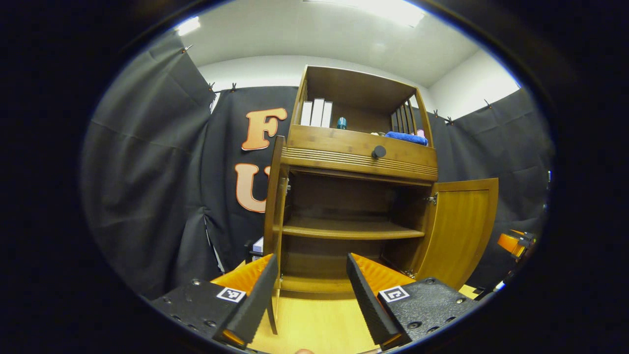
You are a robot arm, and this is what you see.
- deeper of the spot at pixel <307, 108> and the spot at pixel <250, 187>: spot at pixel <250, 187>
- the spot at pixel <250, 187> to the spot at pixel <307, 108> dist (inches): 23.3
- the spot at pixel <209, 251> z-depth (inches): 30.1
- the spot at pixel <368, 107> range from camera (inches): 35.1
